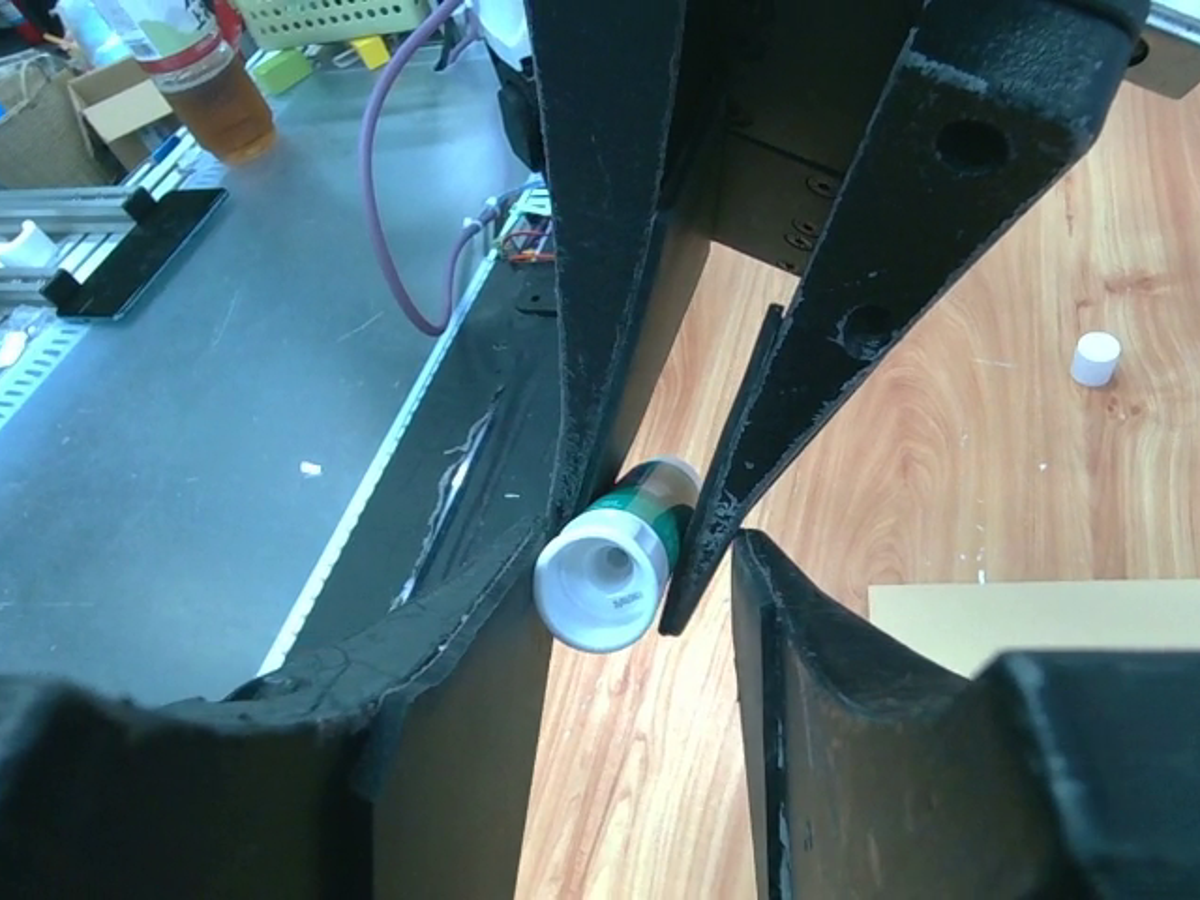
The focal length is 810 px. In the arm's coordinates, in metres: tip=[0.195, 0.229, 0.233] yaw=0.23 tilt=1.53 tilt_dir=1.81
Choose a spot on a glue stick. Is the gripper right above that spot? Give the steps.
Glue stick: pixel (604, 567)
Going straight down, the gripper lands at: (643, 542)
Error right in the picture ≈ -0.001 m
Error up in the picture ≈ -0.016 m
Picture right, in the arm's axes = (cos(yaw), sin(yaw)) = (cos(0.23), sin(0.23)) = (0.974, 0.228)
Picture up, in the arm's axes = (-sin(yaw), cos(yaw)) = (-0.228, 0.974)
Move = error right × picture right + error up × picture up = -0.001 × (0.974, 0.228) + (-0.016) × (-0.228, 0.974) = (0.003, -0.016) m
Goal = tip + move = (0.195, 0.229) + (0.003, -0.016) = (0.198, 0.213) m
Distance to move = √(0.003² + (-0.016)²) = 0.016 m
Lined up (within 0.02 m)? 0.016 < 0.02, so yes
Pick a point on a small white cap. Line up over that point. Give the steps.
Small white cap: pixel (1095, 357)
Going straight down, the gripper lands at: (643, 542)
Error right in the picture ≈ 0.183 m
Error up in the picture ≈ 0.206 m
Picture right, in the arm's axes = (cos(yaw), sin(yaw)) = (cos(0.23), sin(0.23)) = (0.974, 0.228)
Picture up, in the arm's axes = (-sin(yaw), cos(yaw)) = (-0.228, 0.974)
Move = error right × picture right + error up × picture up = 0.183 × (0.974, 0.228) + 0.206 × (-0.228, 0.974) = (0.131, 0.242) m
Goal = tip + move = (0.195, 0.229) + (0.131, 0.242) = (0.326, 0.471) m
Distance to move = √(0.131² + 0.242²) = 0.275 m
Lined up before moving (within 0.02 m)? 0.275 ≥ 0.02, so no
